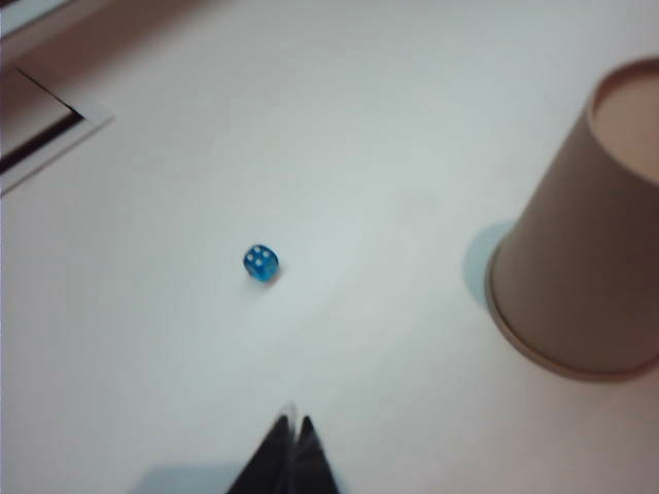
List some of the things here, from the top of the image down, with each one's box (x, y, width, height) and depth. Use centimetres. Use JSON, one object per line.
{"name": "brown paper cup", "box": [486, 59, 173, 321], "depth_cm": 14.3}
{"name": "blue die", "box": [243, 245, 36, 37], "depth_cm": 20.3}

